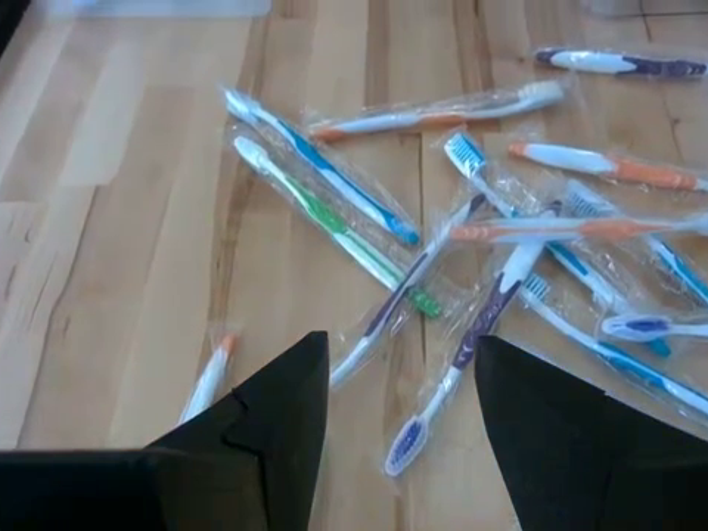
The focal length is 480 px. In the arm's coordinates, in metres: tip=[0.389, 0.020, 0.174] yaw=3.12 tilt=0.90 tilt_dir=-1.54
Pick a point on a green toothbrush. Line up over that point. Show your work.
Green toothbrush: pixel (373, 260)
Spot straight below the gripper: (399, 467)
Offset right in the image ≈ -0.012 m
Offset up in the image ≈ 0.119 m
Image right, in the arm's axes = (cos(yaw), sin(yaw)) = (cos(3.12), sin(3.12)) = (-1.000, 0.022)
Image up, in the arm's axes = (-sin(yaw), cos(yaw)) = (-0.022, -1.000)
Move = offset right × image right + offset up × image up = -0.012 × (-1.000, 0.022) + 0.119 × (-0.022, -1.000) = (0.009, -0.119) m
New position = tip + move = (0.389, 0.020) + (0.009, -0.119) = (0.398, -0.099) m
Distance to move = √(0.009² + (-0.119)²) = 0.119 m
Lined up to begin with (within 0.02 m)? 0.119 ≥ 0.02, so no
